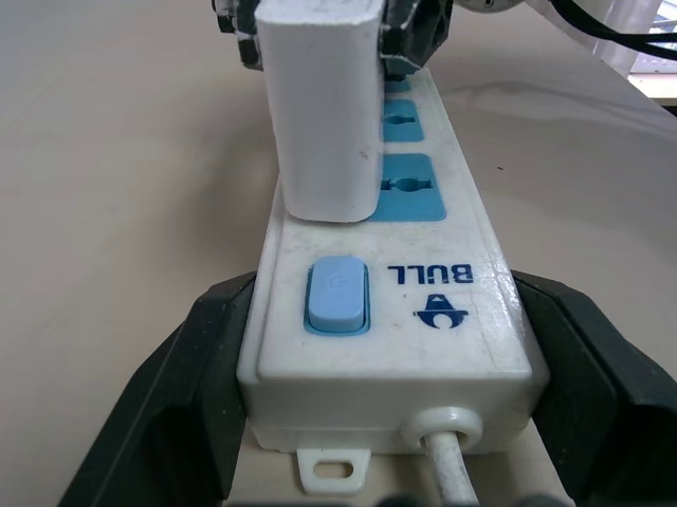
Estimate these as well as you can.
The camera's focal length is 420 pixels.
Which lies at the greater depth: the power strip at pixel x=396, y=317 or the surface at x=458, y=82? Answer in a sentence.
The surface at x=458, y=82 is more distant.
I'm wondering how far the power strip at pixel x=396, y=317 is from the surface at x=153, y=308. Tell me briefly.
Estimated: 7.6 cm.
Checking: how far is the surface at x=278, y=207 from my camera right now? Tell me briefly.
11.0 cm, roughly.
